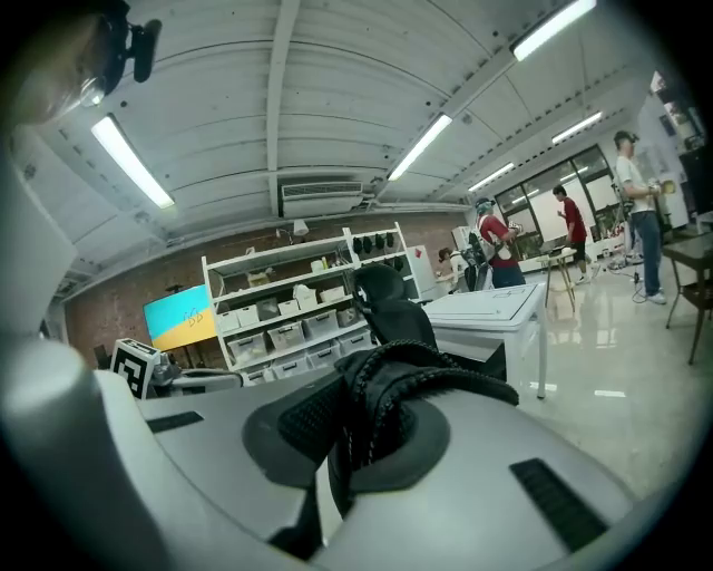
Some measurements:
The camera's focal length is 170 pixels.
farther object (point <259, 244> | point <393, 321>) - Point <259, 244>
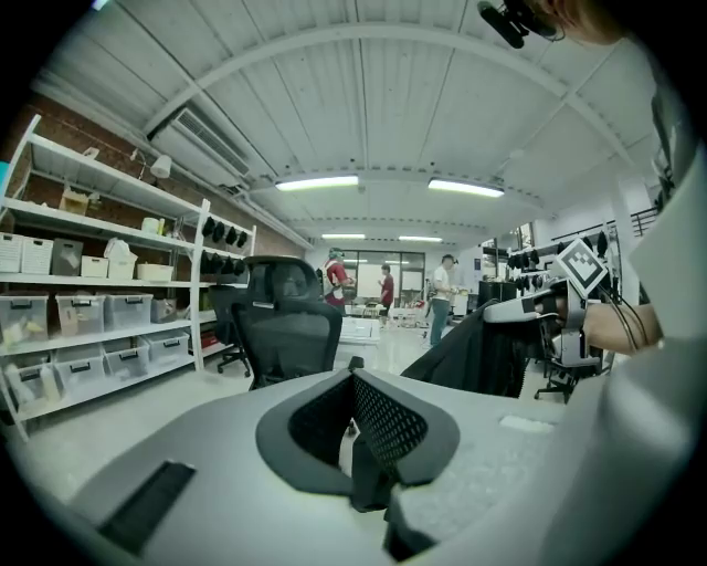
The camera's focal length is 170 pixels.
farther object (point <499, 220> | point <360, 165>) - Point <499, 220>
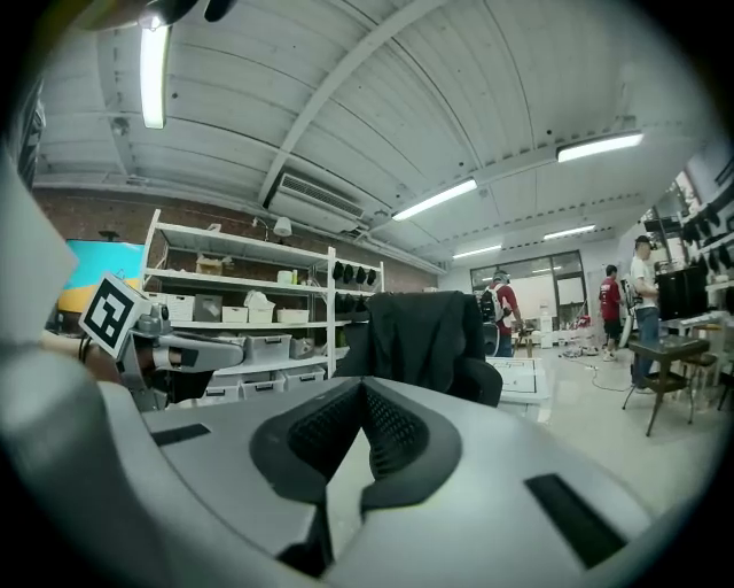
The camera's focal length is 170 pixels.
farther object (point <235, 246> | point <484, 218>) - Point <484, 218>
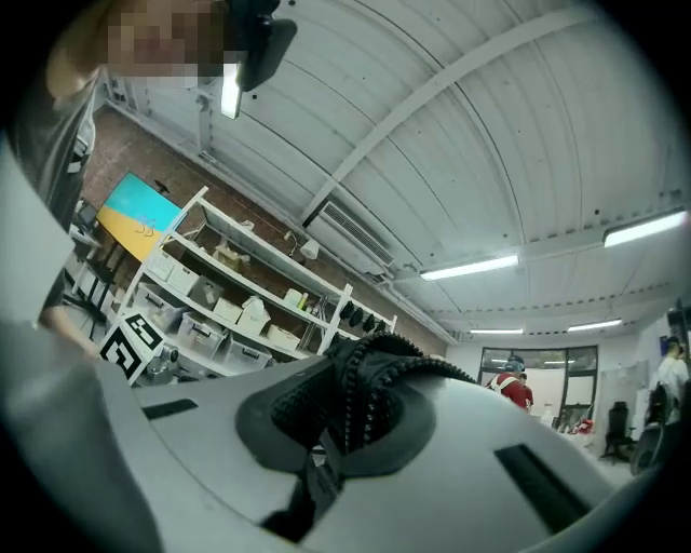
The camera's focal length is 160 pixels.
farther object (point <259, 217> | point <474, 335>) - Point <474, 335>
